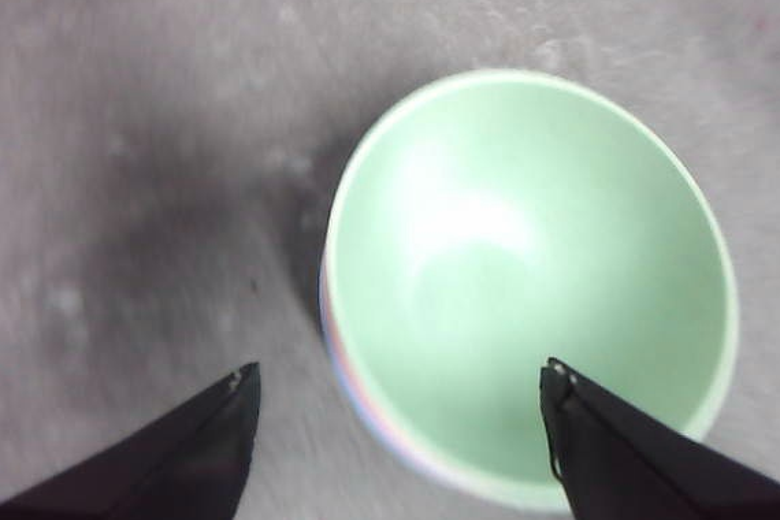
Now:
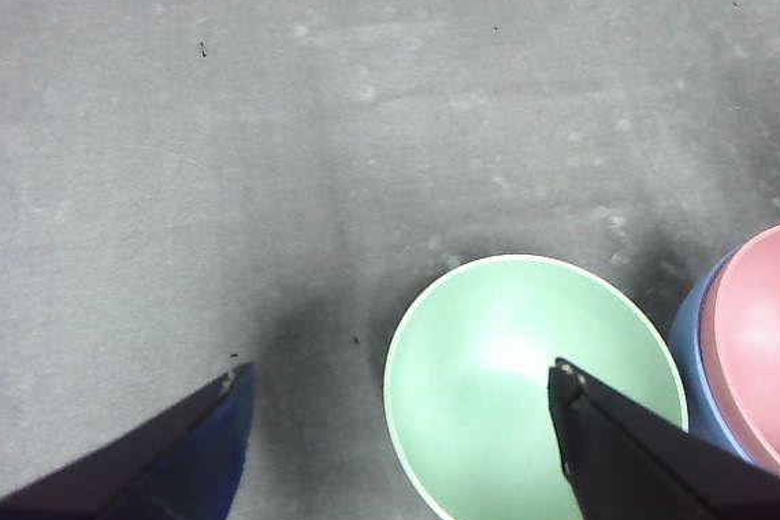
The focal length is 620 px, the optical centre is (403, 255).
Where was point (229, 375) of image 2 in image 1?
on the gripper
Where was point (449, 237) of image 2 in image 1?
[63, 252]
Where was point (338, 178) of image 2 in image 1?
out of view
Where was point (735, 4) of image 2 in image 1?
out of view
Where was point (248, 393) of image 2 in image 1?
on the gripper
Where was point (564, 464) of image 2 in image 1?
on the gripper
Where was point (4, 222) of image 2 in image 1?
out of view
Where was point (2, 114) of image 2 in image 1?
out of view
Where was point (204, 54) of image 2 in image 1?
out of view
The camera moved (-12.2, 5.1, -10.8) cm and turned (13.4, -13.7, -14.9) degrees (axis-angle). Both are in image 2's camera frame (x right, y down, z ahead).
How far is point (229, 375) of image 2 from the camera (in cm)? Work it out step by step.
Same point in image 1: it moves with the camera, so can't triangulate
Depth by eye: about 12.2 cm
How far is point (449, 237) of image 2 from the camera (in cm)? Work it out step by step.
Same point in image 1: (63, 252)
Lens distortion: small
With the camera's turn undone = (63, 252) rotated by (-13.4, 13.7, 14.9) degrees = (226, 329)
Shift in x = 226 - 449 = -223 px
Pixels from centre = 226 - 403 = -177 px
Depth = (focal length * move right - pixels from centre * move ahead) / shift = (620 * (-12.2) - (-177) * (-10.8)) / (-223) = (-7564 - 1911.6) / (-223) = -9475.6 / (-223) = 42.5 cm
